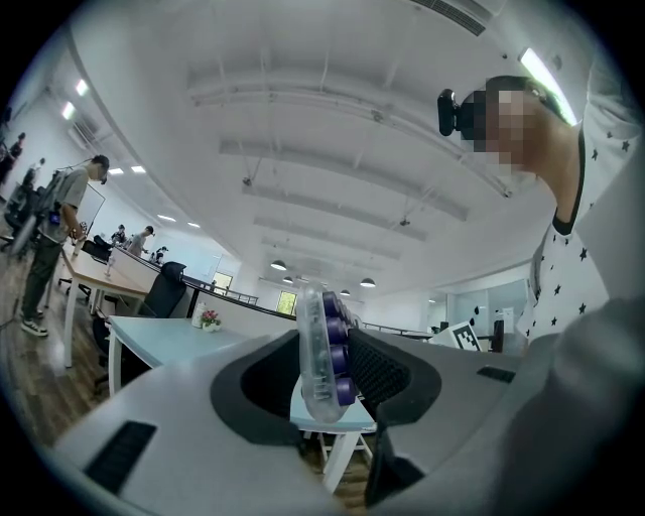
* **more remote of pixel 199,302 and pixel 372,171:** Pixel 372,171
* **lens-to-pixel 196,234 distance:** 4.92 m
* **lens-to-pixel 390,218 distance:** 3.73 m
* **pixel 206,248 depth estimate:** 5.06 m
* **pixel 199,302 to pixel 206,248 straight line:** 5.29 m
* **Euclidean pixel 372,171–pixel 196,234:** 6.39 m
